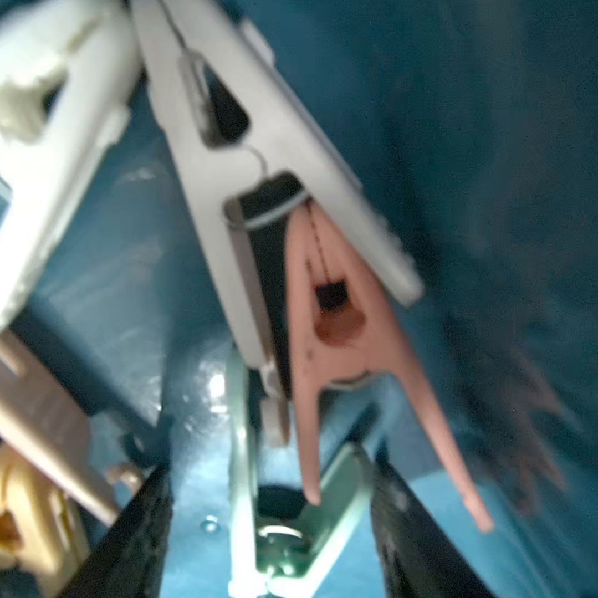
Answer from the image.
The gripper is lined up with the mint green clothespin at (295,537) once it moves 0.3 inches right and 0.3 inches down.
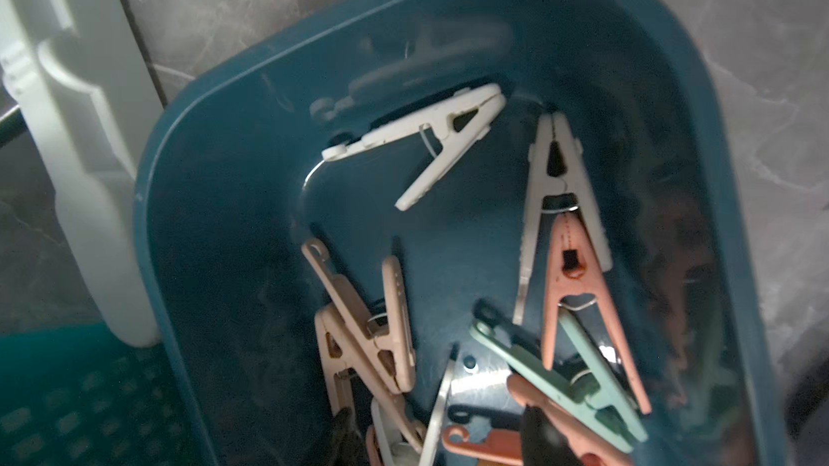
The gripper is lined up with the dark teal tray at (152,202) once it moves 3.5 inches left and 1.9 inches up.
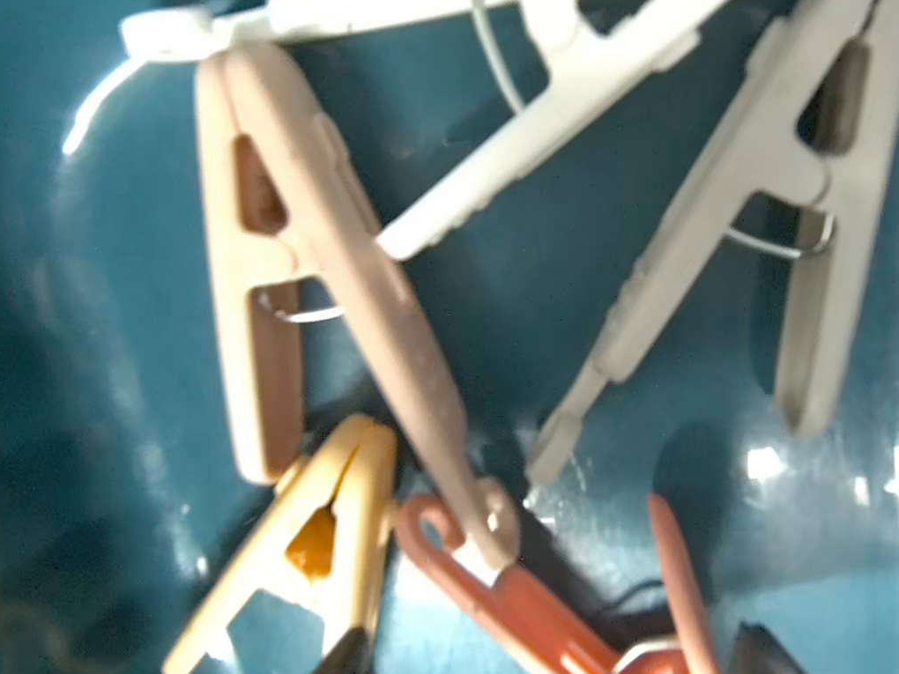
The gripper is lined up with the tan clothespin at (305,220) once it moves 1.2 inches left and 2.5 inches up.
